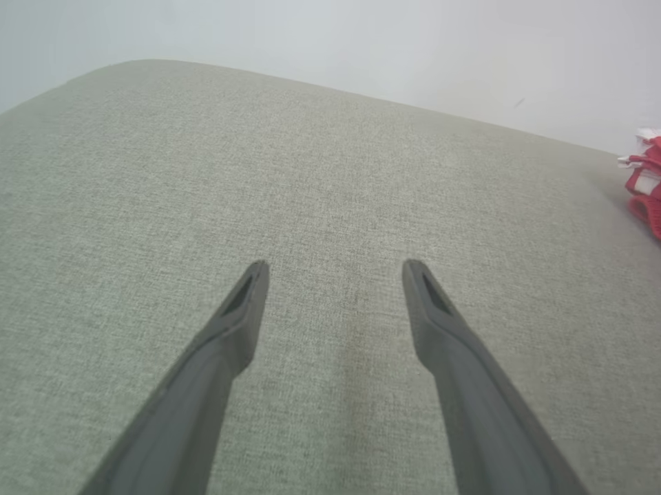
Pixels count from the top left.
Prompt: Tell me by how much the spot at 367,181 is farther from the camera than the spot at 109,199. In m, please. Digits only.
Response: 0.043

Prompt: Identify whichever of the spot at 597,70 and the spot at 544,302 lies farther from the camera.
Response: spot at 597,70

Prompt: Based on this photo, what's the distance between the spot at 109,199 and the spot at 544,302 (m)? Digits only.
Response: 0.257

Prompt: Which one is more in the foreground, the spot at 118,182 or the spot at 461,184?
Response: spot at 118,182

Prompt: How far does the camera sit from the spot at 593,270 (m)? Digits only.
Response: 0.208

